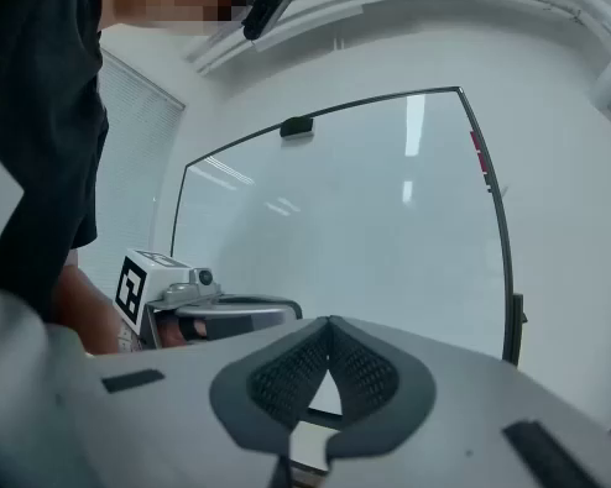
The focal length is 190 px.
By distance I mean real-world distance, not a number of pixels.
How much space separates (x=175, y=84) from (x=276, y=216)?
5.241 feet

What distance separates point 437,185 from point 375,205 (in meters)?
0.157

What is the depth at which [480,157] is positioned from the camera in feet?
1.006

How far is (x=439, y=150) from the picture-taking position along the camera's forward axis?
1.170ft

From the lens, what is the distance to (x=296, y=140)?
55.8 cm

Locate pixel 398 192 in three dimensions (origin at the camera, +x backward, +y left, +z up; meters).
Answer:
(-0.399, -0.222, 0.122)

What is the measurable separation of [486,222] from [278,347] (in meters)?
0.473

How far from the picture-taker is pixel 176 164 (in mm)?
1141

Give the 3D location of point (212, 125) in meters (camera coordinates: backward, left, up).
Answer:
(-1.323, 0.810, 0.971)

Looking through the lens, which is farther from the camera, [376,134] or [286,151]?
[286,151]

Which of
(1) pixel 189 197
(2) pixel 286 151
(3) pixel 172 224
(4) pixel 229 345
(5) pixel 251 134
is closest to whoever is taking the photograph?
(4) pixel 229 345

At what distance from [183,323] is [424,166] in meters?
0.525

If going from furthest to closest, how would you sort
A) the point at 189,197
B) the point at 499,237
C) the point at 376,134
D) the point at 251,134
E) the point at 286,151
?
the point at 189,197, the point at 251,134, the point at 286,151, the point at 376,134, the point at 499,237

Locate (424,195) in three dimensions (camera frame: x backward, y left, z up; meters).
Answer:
(-0.370, -0.275, 0.109)

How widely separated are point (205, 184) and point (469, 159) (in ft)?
3.110

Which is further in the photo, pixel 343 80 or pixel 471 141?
pixel 343 80

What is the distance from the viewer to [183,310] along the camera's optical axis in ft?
0.505

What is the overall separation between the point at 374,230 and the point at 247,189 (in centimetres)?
44.9

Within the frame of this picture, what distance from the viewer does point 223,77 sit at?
1.333 m

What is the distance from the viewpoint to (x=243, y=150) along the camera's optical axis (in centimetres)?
67.6

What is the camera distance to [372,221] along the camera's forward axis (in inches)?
16.64

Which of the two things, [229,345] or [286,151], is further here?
[286,151]

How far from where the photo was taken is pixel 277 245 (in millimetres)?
543
